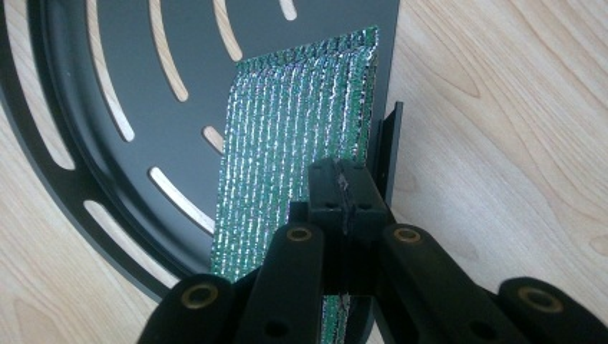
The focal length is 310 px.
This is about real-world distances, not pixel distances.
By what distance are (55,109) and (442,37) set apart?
0.23 m

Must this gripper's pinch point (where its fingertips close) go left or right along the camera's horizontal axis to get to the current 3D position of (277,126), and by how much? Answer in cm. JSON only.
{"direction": "left", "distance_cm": 2.2}

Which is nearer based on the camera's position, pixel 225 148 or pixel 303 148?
pixel 303 148

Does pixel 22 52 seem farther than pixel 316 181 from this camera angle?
Yes

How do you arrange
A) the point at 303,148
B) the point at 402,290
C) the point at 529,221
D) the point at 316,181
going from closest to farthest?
the point at 402,290 → the point at 316,181 → the point at 303,148 → the point at 529,221

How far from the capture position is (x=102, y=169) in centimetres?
18.4

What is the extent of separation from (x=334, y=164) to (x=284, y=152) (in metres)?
0.04

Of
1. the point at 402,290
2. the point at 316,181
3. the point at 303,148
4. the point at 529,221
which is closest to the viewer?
the point at 402,290

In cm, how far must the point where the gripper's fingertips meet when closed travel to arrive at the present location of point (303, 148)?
3.5

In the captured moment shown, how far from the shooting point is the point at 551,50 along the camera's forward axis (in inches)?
7.05

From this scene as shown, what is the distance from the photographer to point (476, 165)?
0.18m

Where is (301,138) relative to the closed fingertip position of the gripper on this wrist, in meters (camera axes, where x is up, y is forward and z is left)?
(0.022, 0.031, 0.010)

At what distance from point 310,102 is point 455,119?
0.304 ft

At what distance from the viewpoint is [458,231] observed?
175 mm

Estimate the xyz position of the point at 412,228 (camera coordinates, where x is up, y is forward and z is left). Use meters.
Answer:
(-0.014, 0.075, -0.026)

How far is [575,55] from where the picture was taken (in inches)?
7.02

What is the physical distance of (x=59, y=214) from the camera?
18.6 centimetres

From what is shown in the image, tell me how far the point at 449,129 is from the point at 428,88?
2.7 centimetres

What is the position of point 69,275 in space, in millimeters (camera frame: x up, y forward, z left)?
(-62, 183, 139)

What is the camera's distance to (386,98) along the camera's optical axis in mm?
181

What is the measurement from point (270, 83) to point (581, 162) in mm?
180

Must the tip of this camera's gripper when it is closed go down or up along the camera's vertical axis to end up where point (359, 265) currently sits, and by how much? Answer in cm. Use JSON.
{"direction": "down", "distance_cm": 1.8}

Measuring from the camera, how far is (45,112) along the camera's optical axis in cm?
18.2

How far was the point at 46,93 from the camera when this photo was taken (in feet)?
0.59

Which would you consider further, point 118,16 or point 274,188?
point 118,16

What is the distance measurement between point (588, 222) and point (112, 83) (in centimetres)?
28.7

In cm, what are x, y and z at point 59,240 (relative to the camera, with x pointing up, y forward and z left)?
(-4.1, 18.5, 14.6)
